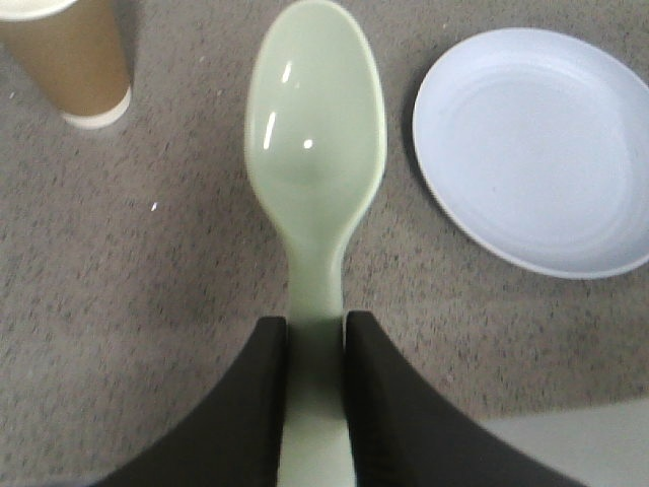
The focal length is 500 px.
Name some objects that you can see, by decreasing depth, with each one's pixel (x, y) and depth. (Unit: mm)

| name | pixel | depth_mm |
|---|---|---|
| white plate | [534, 143] | 421 |
| brown paper cup | [72, 49] | 313 |

